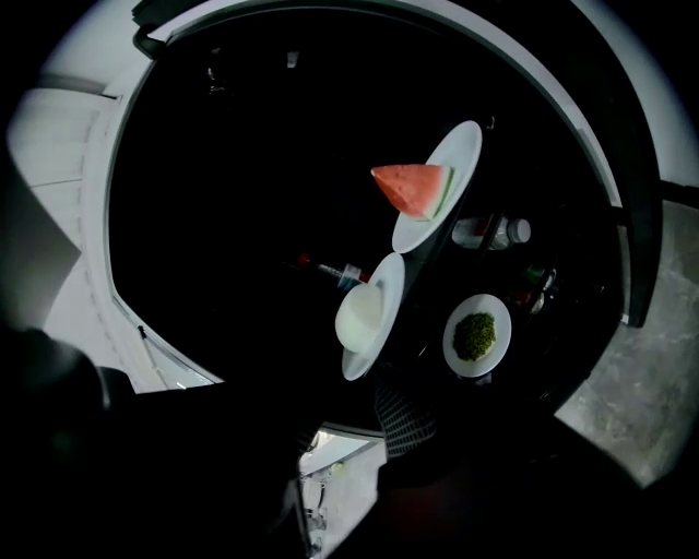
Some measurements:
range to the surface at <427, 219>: 0.135 m.
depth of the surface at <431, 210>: 0.126 m.
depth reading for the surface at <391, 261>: 0.187 m.
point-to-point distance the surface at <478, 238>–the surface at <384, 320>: 0.270 m.
